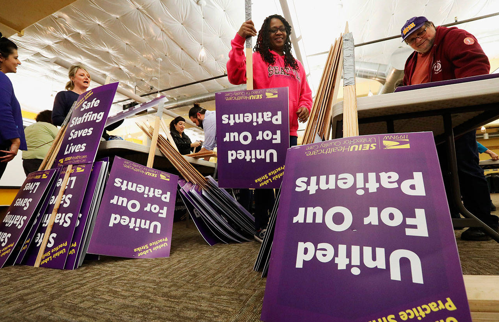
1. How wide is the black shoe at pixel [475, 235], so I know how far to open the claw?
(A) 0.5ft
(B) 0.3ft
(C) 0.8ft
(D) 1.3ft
B
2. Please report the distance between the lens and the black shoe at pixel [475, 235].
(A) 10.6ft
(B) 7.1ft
B
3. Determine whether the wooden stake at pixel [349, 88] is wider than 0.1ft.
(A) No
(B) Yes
B
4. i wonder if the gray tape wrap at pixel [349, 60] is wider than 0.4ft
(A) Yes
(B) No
B
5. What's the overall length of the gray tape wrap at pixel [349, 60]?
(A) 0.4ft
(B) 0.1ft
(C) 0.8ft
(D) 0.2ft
C
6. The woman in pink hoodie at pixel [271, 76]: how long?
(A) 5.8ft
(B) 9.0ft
A
